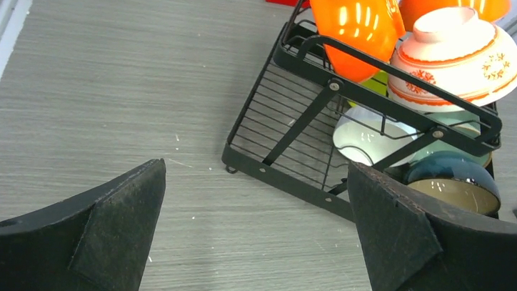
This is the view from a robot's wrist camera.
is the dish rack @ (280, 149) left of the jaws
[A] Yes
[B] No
[B]

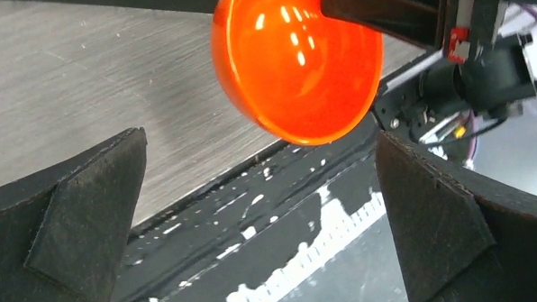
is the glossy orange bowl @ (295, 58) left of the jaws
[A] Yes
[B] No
[B]

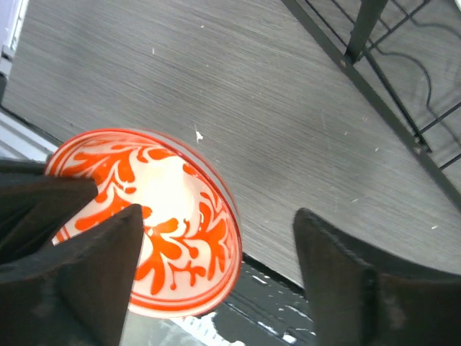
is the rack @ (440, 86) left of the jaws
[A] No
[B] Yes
[A]

